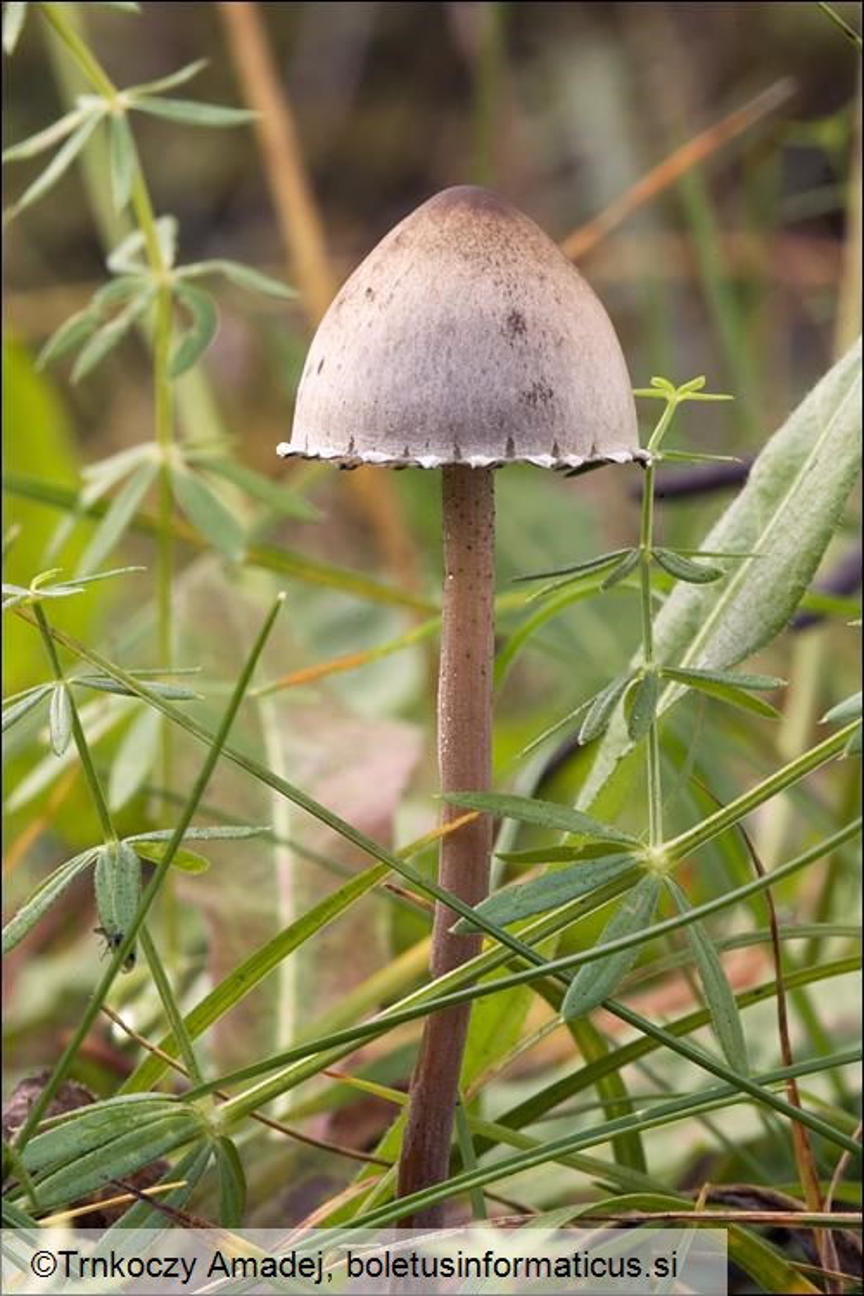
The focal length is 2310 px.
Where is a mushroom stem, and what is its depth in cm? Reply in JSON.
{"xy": [467, 838], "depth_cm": 20.6}
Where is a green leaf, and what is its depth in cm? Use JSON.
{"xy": [776, 529], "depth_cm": 23.6}
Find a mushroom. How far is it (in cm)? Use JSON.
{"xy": [460, 412], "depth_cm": 19.3}
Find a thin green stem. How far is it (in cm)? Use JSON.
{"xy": [496, 985], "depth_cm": 18.4}
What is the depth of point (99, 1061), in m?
0.281
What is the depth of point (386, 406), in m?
0.194
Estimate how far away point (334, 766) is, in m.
0.311
